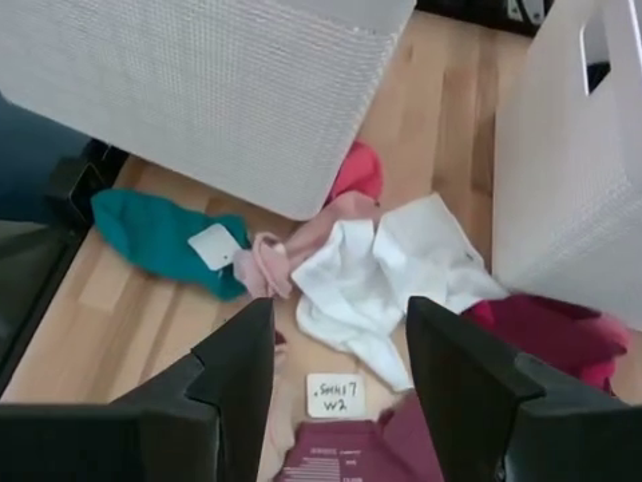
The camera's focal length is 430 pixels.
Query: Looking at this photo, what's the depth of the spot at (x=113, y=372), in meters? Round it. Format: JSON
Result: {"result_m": 0.34}
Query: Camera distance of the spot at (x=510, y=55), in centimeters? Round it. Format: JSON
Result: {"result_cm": 60}
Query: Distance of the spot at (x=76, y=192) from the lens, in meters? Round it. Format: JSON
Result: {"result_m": 0.36}
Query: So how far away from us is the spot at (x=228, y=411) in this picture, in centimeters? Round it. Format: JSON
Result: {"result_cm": 6}
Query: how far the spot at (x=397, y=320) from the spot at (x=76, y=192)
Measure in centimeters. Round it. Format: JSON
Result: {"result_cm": 30}
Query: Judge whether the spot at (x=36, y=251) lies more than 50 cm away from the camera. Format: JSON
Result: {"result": true}
